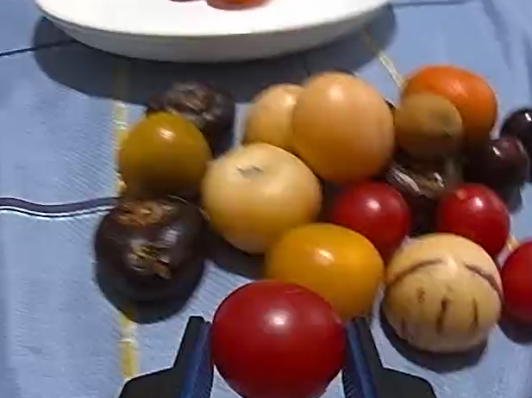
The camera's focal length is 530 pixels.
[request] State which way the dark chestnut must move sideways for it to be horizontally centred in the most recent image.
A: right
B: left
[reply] A
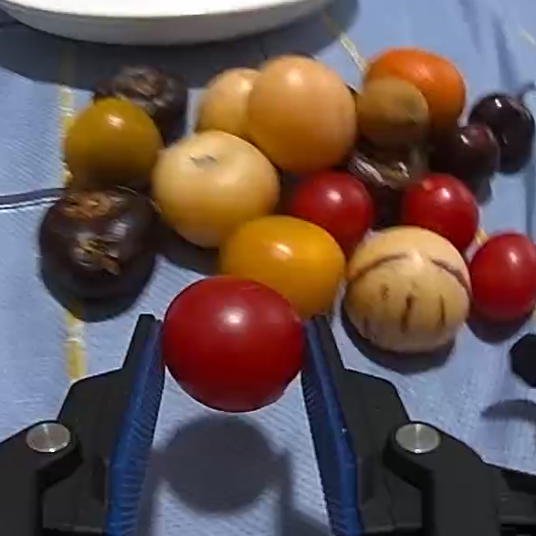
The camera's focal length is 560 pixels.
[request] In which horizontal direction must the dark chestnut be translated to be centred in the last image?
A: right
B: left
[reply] A
